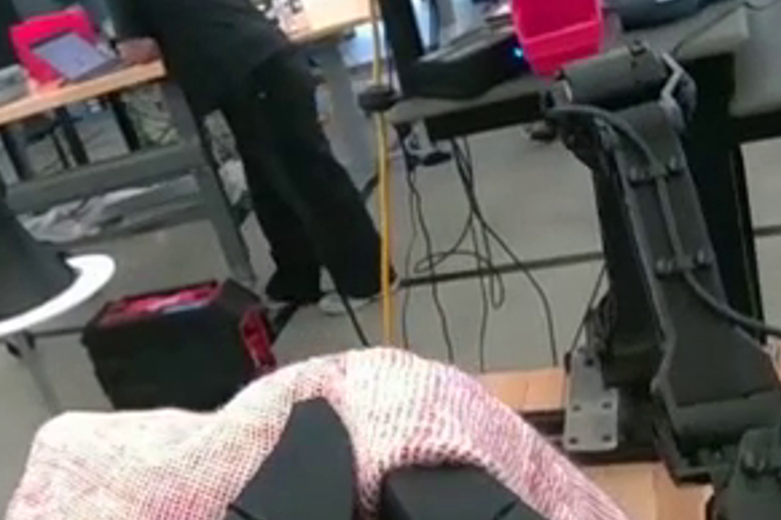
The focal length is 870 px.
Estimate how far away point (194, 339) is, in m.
2.68
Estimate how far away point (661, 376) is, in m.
0.51
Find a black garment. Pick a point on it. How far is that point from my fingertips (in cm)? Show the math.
Where the fingertips would meet: pixel (353, 444), depth ≈ 11.0 cm
Black garment: pixel (315, 221), depth ≈ 282.7 cm
Ahead = object depth - fingertip depth = 282.7 - 11.0 = 271.7 cm
Right of the fingertips ≈ 12.8 cm
Down from the fingertips ≈ -25.2 cm
Straight-line distance = √(ahead² + right² + down²) = √(271.7² + 12.8² + (-25.2)²) = 273.2 cm
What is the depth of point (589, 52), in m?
1.15
